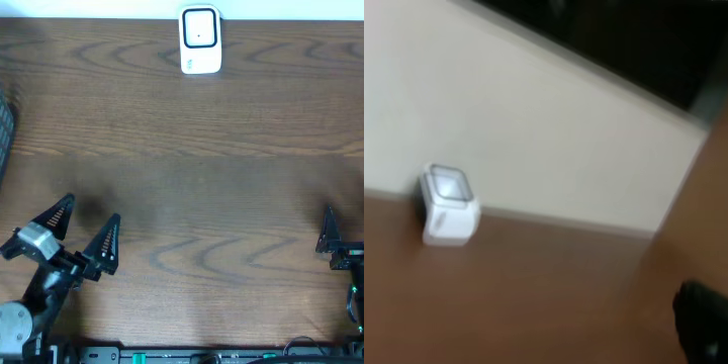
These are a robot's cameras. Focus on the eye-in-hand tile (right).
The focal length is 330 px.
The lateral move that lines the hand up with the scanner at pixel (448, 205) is 10.2 centimetres to the left.
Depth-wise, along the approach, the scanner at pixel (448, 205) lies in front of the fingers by 38.5 centimetres.
